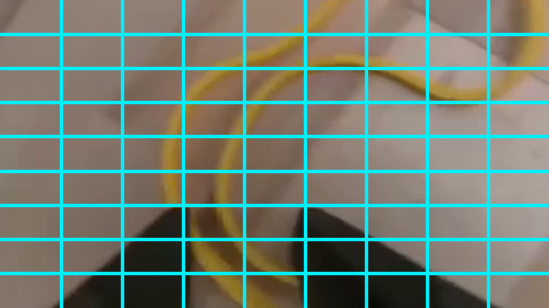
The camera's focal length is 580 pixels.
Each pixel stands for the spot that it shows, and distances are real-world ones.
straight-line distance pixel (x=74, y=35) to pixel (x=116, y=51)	10 mm.
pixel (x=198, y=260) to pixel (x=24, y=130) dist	44 mm.
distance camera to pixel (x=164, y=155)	108 mm.
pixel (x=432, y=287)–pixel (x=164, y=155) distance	54 mm.
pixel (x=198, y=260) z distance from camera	106 mm.
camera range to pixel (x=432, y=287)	76 mm.
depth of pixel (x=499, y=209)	105 mm.
